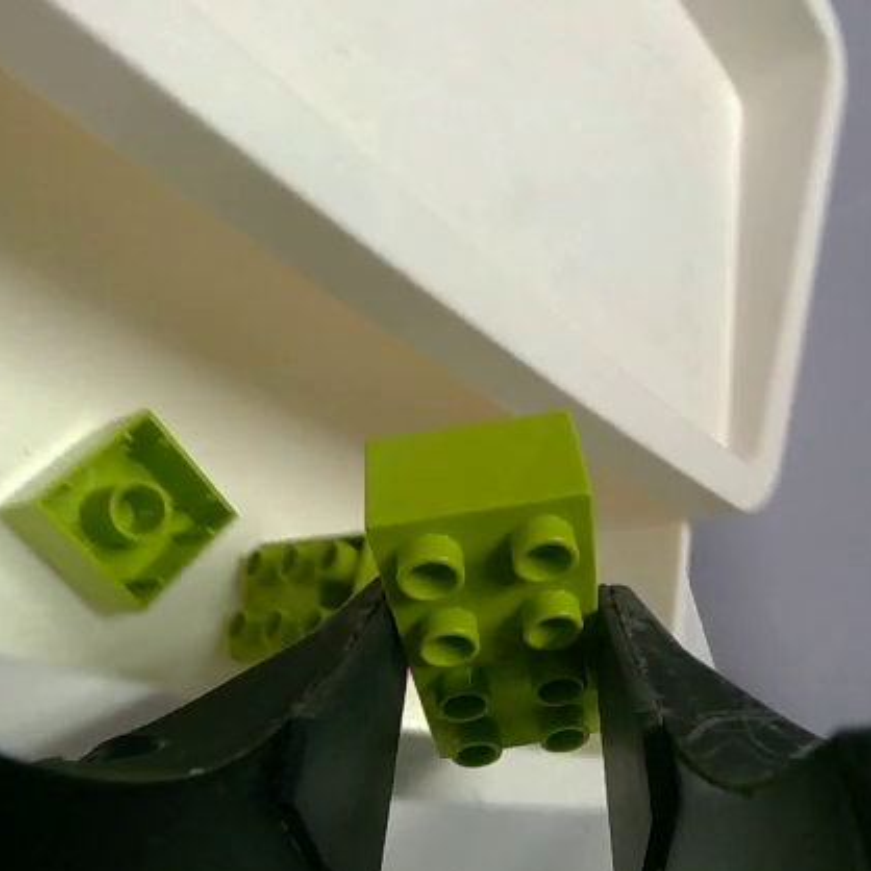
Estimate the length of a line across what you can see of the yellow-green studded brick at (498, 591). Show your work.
Real span: about 3.1 cm
Edges: (390, 609), (596, 576)
Span in pixels = sqrt((596 - 390)^2 + (609 - 576)^2) = 209 px
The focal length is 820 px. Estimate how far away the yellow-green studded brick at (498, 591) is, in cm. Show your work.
Depth = focal length * real span / span in pixels = 820 * 3.1 / 209 = 12.2 cm
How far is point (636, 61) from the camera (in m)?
0.252
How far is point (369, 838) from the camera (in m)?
0.121
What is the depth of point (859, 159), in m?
0.592
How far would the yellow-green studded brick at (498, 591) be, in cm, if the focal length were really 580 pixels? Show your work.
Depth = focal length * real span / span in pixels = 580 * 3.1 / 209 = 8.6 cm
